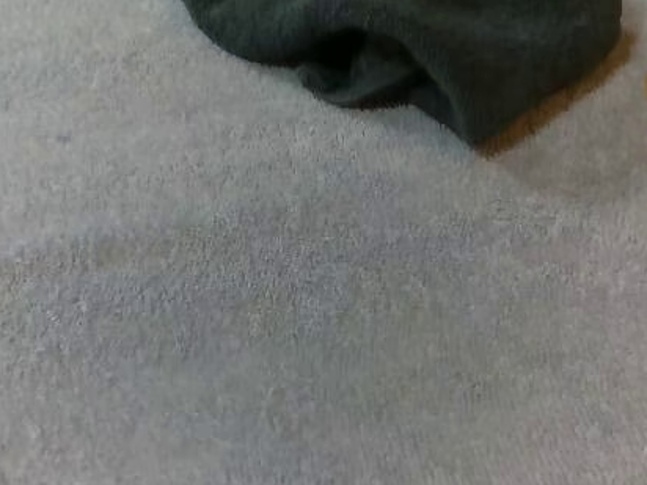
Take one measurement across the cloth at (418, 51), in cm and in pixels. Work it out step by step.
Actual size: about 17.6 cm
Opposite edges: (233, 51), (606, 51)
Apparent size = 606 - 233 = 373 px
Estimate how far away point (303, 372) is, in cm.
34.3
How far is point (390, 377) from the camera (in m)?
0.336
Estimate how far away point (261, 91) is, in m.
0.448
